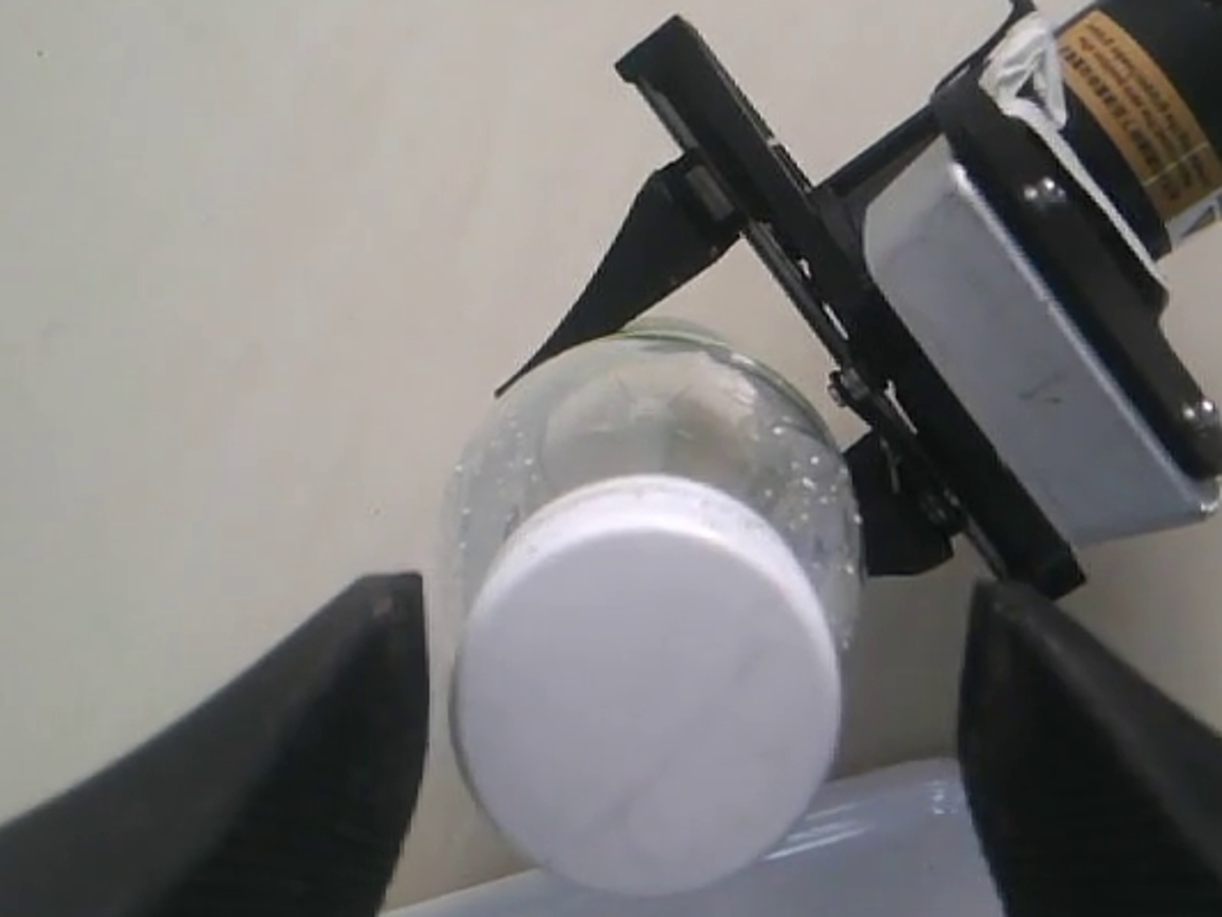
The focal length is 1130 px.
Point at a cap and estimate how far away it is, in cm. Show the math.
Location: (644, 715)
Edges: (571, 496), (713, 882)
Span in pixels = √((713 − 571)² + (882 − 496)²) = 411 px
Actual span ≈ 3.9 cm
Depth = focal length × actual span / span in pixels = 1130 × 3.9 / 411 = 10.7 cm
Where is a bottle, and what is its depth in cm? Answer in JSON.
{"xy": [655, 561], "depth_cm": 10.7}
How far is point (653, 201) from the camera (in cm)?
25.1
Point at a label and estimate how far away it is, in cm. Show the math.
Location: (1115, 76)
Edges: (1078, 20), (1213, 221)
Span in pixels = √((1213 − 1078)² + (221 − 20)²) = 242 px
Actual span ≈ 5.0 cm
Depth = focal length × actual span / span in pixels = 1130 × 5.0 / 242 = 23.3 cm
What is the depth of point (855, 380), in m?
0.247
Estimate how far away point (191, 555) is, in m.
0.340
